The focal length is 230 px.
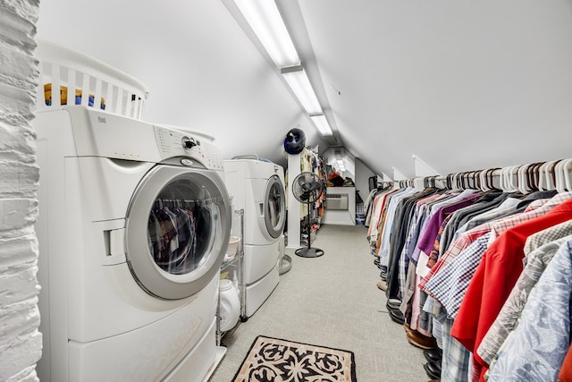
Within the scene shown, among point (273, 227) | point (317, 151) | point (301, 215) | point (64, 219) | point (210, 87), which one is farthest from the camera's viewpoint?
point (317, 151)

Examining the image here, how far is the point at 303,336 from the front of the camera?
1.62 meters

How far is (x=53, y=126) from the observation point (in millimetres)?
698

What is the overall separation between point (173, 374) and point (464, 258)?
3.98 feet

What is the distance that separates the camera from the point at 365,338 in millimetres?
1603

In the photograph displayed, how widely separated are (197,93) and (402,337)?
229cm

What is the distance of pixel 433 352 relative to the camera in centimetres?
139

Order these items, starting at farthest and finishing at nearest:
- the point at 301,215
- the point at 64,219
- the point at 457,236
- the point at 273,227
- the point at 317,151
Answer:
1. the point at 317,151
2. the point at 301,215
3. the point at 273,227
4. the point at 457,236
5. the point at 64,219

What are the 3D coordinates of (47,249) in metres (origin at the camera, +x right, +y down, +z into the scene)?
(-0.76, 0.19, 0.73)

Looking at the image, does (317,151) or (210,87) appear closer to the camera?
(210,87)

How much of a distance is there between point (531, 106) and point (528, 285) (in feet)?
2.41

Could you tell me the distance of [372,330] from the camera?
1.69 m

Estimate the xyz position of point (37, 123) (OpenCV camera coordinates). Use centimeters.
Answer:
(-78, -21, 72)

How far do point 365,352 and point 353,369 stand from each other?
0.62ft

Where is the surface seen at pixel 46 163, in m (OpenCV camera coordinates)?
(-0.74, -0.09, 0.72)

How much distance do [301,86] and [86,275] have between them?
7.93 ft

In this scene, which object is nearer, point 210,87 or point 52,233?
point 52,233

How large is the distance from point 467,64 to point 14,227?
4.82 feet

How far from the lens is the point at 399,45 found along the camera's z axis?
108 cm

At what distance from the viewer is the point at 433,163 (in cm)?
204

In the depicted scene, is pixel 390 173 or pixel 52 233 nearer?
pixel 52 233

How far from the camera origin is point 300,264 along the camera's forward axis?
310 cm

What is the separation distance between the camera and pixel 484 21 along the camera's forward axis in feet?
2.31
